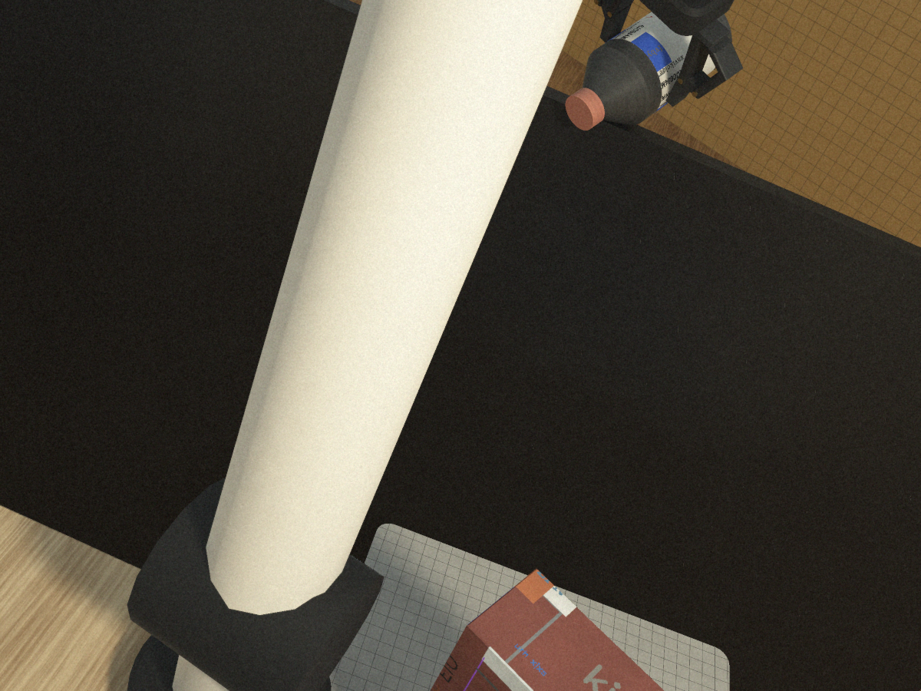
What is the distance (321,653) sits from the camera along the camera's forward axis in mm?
536

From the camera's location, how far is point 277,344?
1.456ft

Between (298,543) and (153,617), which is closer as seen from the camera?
(298,543)

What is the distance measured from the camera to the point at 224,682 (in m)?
0.554

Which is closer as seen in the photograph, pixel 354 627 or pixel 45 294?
pixel 354 627

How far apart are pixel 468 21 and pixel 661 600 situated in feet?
2.845

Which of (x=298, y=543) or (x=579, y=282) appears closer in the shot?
(x=298, y=543)

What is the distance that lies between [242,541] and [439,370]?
482 mm

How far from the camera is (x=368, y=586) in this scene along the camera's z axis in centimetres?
55.6

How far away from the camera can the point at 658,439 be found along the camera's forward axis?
37.24 inches

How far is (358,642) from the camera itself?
74.2 centimetres

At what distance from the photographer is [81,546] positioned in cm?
73.1

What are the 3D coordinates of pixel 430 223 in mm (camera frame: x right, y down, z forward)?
(-12, -49, 387)

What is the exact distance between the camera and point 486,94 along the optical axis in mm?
354

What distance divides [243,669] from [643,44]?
53.0cm

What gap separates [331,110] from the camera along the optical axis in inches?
15.28

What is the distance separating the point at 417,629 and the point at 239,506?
314mm

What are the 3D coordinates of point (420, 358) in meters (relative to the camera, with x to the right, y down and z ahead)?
(-0.019, 0.006, 0.442)

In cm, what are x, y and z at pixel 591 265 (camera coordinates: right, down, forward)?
(11.6, -7.1, 85.6)

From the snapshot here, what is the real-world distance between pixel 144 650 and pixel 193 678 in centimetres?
7.6

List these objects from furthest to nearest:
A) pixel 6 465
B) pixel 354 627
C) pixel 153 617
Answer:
pixel 6 465 > pixel 354 627 > pixel 153 617

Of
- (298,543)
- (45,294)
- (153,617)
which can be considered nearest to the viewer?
(298,543)

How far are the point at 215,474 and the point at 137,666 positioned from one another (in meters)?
0.535
